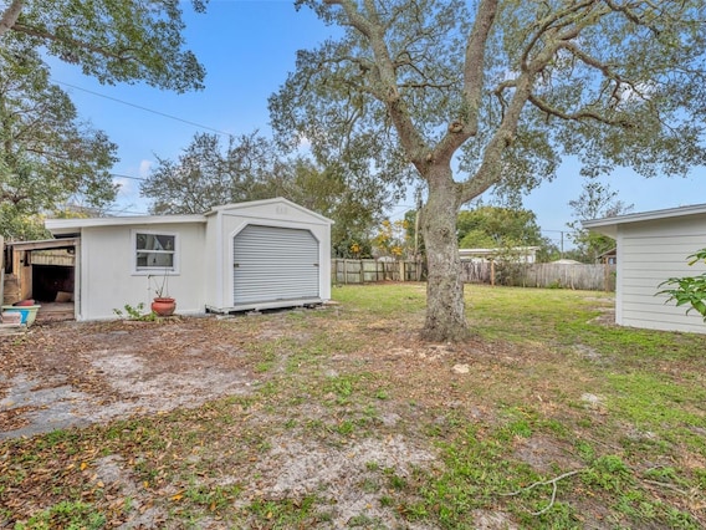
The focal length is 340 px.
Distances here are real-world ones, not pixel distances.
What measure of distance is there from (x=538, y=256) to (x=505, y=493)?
25876 mm

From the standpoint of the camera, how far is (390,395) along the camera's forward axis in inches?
127

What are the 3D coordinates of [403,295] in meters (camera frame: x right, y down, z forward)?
(1.80, 1.08, 12.13)

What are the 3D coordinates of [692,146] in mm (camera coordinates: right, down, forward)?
(6588, -2296, 6474)

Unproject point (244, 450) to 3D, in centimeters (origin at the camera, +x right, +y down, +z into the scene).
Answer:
(-71, 122, 227)

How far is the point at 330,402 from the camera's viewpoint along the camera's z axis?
3.06 meters

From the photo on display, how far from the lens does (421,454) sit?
87.2 inches

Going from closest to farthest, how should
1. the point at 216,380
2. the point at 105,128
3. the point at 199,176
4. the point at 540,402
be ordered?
the point at 540,402
the point at 216,380
the point at 105,128
the point at 199,176

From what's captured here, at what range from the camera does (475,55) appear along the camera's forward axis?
5306 millimetres

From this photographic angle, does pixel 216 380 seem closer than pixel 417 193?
Yes

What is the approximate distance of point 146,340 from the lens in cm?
552

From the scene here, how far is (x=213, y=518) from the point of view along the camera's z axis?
1.68 m

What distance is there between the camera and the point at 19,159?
9.43 metres

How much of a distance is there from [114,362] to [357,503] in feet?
12.7

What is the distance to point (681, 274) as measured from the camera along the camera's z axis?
19.3 feet

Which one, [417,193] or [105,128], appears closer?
[417,193]

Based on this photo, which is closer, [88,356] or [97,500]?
[97,500]

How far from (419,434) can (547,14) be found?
704 cm

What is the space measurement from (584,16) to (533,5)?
5.04 ft

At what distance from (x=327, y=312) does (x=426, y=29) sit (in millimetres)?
6487

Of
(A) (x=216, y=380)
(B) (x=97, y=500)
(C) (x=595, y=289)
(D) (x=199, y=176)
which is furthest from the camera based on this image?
(D) (x=199, y=176)

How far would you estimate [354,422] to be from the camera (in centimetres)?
268

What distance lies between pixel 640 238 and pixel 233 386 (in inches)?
294
